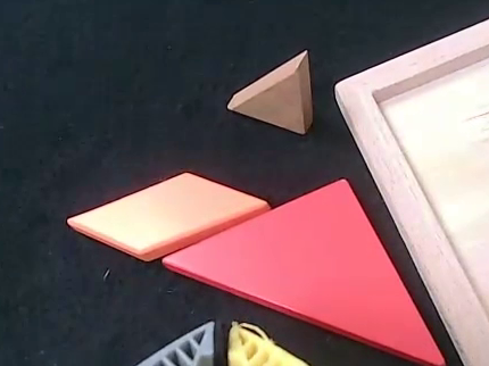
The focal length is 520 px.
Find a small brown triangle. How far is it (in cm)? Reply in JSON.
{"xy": [275, 94], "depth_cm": 17.5}
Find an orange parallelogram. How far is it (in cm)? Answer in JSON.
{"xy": [168, 213], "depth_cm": 18.2}
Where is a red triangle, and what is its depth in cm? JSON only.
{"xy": [315, 265], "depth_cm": 16.3}
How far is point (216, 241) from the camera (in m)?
0.173
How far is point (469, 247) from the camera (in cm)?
16.1
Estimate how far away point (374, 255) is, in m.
0.160
